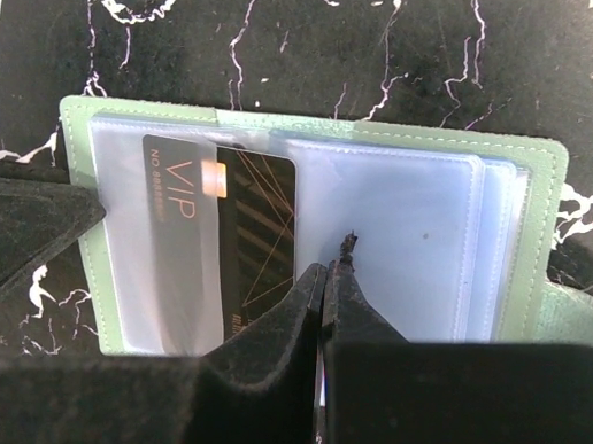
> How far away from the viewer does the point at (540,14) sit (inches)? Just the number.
4.6
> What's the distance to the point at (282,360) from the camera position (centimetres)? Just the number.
7.5
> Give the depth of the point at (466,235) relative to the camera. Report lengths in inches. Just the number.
5.5
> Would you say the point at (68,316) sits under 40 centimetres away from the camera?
Yes
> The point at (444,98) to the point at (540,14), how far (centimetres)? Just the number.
3.1
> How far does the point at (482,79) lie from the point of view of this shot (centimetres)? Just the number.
12.6
